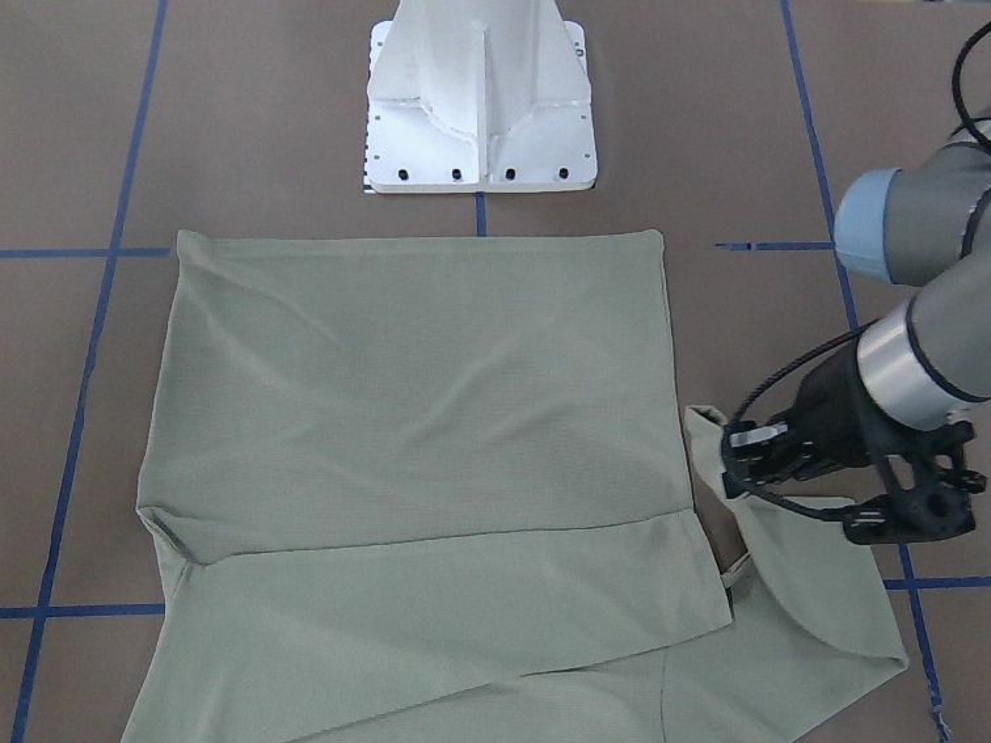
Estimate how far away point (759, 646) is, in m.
0.822
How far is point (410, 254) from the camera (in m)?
0.983
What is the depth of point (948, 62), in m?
1.150
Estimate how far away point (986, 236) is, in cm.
55.7
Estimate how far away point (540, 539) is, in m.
0.849
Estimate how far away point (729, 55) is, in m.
1.141
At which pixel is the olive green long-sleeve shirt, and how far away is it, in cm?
(448, 627), 81.5 cm
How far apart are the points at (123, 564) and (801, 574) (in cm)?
62.8
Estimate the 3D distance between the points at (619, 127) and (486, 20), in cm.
23.2
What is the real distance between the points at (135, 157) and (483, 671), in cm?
71.5
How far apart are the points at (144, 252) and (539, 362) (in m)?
0.445
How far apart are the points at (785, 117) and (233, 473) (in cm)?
77.8
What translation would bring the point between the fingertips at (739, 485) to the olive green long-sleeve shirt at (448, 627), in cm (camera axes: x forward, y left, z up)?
9.9, 24.1, -12.8
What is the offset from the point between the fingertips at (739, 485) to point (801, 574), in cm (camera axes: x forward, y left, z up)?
12.8, -8.4, -8.4
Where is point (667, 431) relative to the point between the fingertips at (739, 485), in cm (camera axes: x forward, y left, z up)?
19.0, 3.2, 5.2
